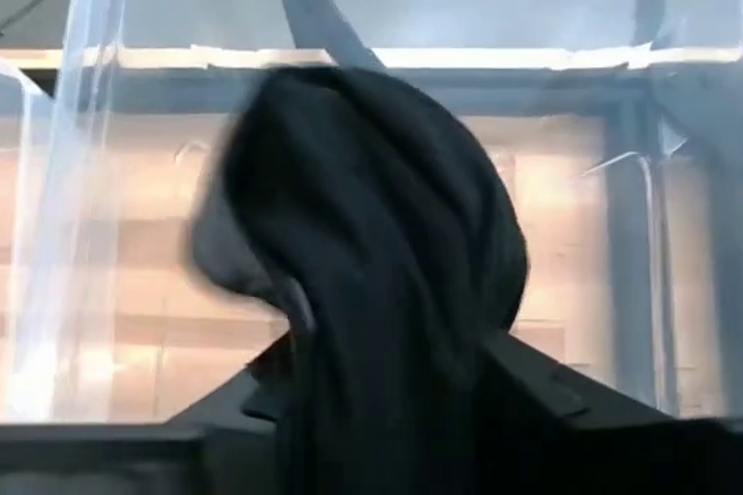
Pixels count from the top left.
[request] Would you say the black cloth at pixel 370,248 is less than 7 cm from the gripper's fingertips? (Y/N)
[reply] Y
